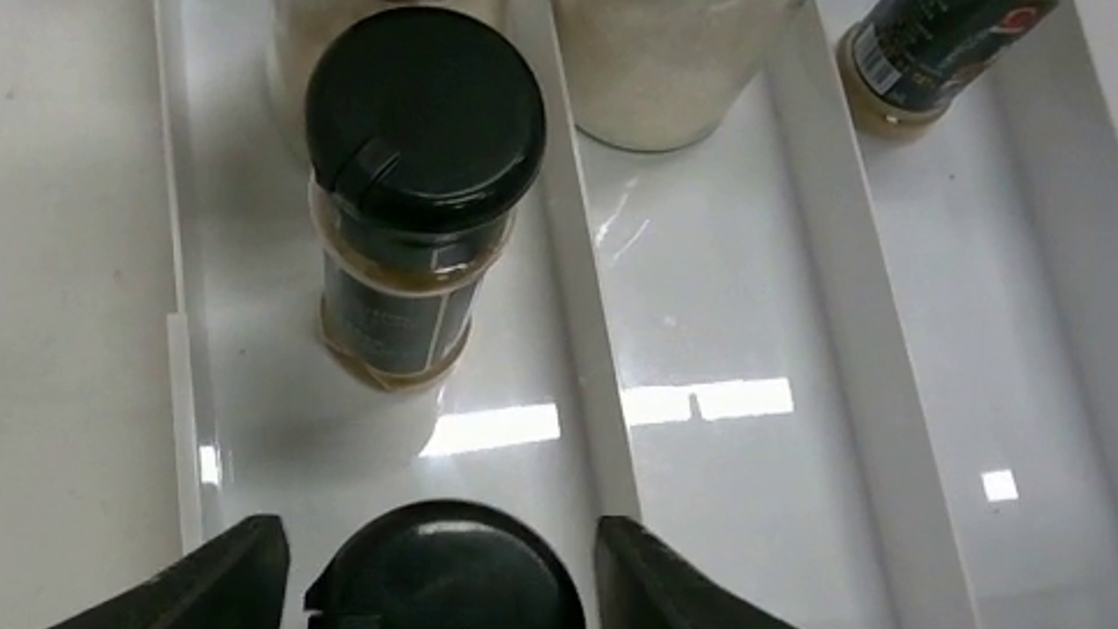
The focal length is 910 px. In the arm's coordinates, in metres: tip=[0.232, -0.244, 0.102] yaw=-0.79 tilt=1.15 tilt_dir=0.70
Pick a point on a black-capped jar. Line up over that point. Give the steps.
Black-capped jar: at (424, 109)
Spot straight below the gripper: (438, 536)
Error right in the image ≈ -0.005 m
Error up in the image ≈ 0.066 m
Image right, in the arm's axes = (cos(yaw), sin(yaw)) = (cos(-0.79), sin(-0.79)) = (0.704, -0.710)
Image up, in the arm's axes = (-sin(yaw), cos(yaw)) = (0.710, 0.704)
Move = error right × image right + error up × image up = -0.005 × (0.704, -0.710) + 0.066 × (0.710, 0.704) = (0.043, 0.050) m
New position = tip + move = (0.232, -0.244) + (0.043, 0.050) = (0.275, -0.194) m
Distance to move = √(0.043² + 0.050²) = 0.066 m
Lined up to begin with (within 0.02 m)? 0.066 ≥ 0.02, so no
